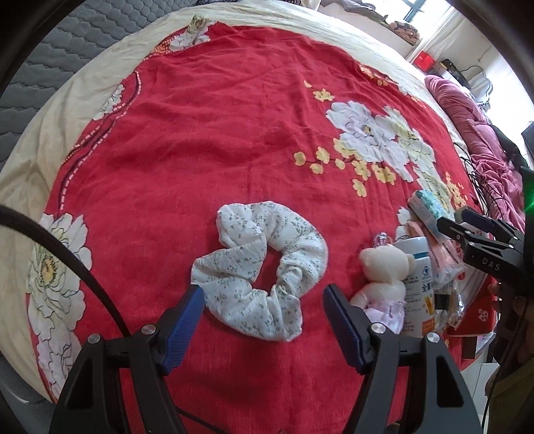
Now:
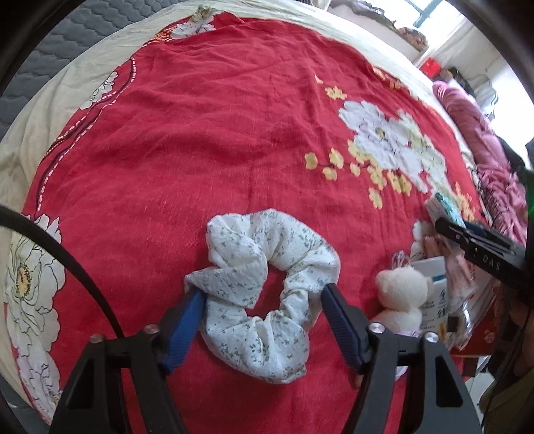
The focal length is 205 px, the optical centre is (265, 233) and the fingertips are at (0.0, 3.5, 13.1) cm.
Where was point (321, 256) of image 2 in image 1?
[311, 241]
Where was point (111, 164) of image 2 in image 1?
[129, 168]
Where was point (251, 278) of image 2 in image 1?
[255, 253]
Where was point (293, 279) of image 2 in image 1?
[288, 257]
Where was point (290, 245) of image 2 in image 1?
[284, 230]
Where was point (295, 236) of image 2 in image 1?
[289, 222]
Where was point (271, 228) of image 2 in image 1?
[269, 216]
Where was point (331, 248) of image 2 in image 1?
[320, 234]
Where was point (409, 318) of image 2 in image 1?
[392, 289]
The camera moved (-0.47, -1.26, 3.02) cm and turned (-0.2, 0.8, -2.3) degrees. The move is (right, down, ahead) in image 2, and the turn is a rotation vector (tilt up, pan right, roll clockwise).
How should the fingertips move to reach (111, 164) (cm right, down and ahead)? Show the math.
Match in image 1: (129, 168)
Lens distortion: too large to triangulate
Depth by eye ≈ 12.4 cm
Right of the camera ≈ -12.4 cm
Down from the camera ≈ -5.6 cm
From the fingertips = (right, down, depth) − fingertips = (-12.4, -5.6, 12.4) − (0.0, 3.5, 13.1) = (-12.4, -9.1, -0.7) cm
If I closed now, would that point be between the fingertips? no
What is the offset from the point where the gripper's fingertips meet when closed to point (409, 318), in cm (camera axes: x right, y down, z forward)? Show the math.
Match in image 1: (392, 289)
Lens distortion: too large to triangulate
Depth by eye ≈ 11.3 cm
Right of the camera ≈ 10.5 cm
Down from the camera ≈ 6.2 cm
From the fingertips = (right, down, depth) − fingertips = (10.5, 6.2, 11.3) − (0.0, 3.5, 13.1) = (10.5, 2.7, -1.8) cm
If I closed now, would that point be between the fingertips? no
